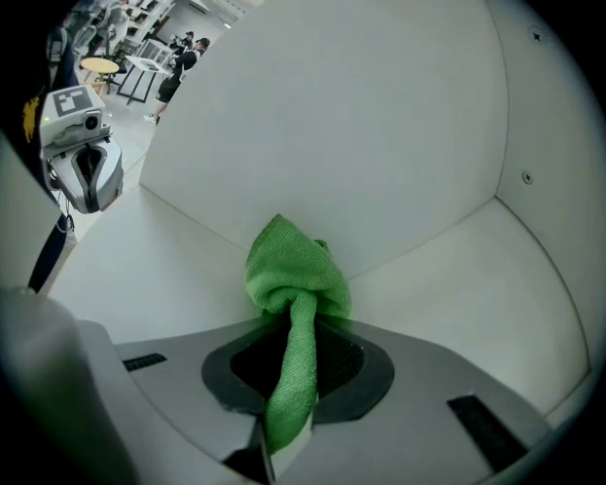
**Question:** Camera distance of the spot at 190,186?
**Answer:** The range from the camera to the spot at 190,186 is 79 millimetres.

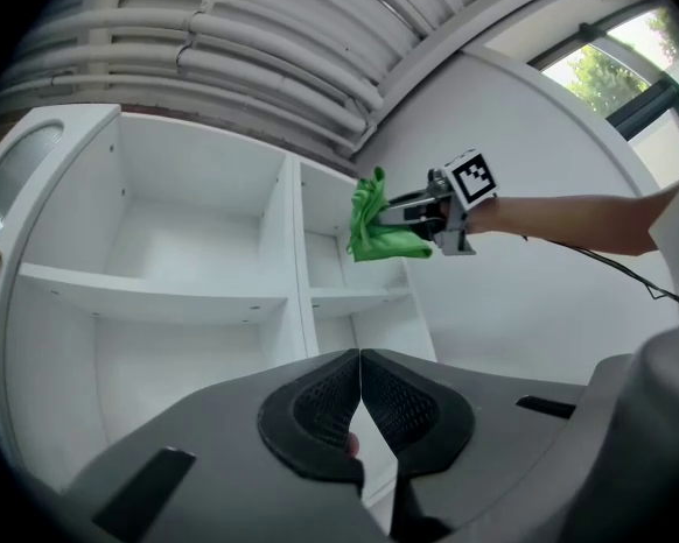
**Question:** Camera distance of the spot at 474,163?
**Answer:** The range from the camera to the spot at 474,163 is 165 millimetres.

